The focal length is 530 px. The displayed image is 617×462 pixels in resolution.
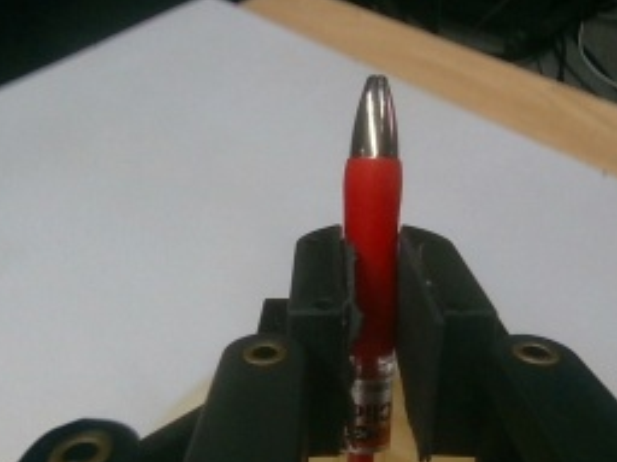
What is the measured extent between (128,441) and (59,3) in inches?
24.27

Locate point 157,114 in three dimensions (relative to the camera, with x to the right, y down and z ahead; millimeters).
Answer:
(-110, -85, 388)

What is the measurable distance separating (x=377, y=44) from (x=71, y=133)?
0.861ft

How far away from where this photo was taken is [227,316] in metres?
0.26

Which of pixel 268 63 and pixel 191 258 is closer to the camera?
pixel 191 258

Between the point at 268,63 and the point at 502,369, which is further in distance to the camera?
the point at 268,63

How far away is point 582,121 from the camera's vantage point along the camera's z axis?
0.36m

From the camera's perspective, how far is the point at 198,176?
33.4cm

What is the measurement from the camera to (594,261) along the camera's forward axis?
258 millimetres

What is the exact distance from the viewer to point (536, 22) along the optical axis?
1480mm

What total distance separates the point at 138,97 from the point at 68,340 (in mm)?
216

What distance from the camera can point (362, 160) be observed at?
99mm

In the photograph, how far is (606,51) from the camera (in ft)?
5.07

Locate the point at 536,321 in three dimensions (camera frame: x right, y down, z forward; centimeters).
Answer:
(10.5, 4.2, 23.8)

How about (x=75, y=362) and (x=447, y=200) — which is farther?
(x=447, y=200)

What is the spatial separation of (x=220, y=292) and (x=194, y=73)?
0.23 metres

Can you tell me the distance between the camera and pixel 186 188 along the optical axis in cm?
32.7
